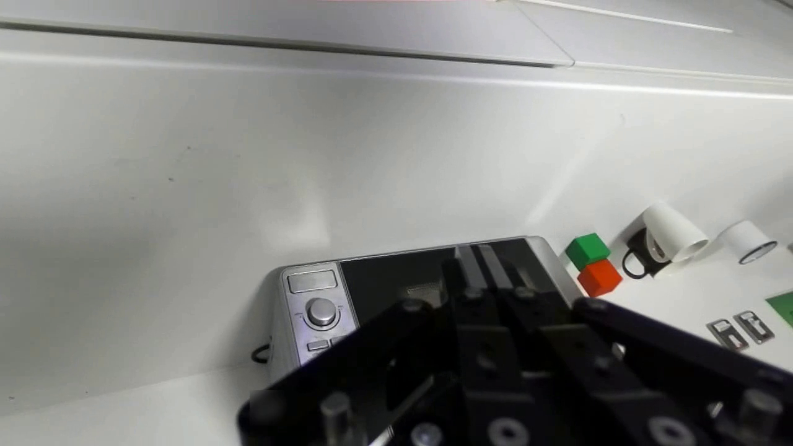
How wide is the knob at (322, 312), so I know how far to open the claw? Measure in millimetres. 35mm
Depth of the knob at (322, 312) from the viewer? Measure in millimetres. 498mm
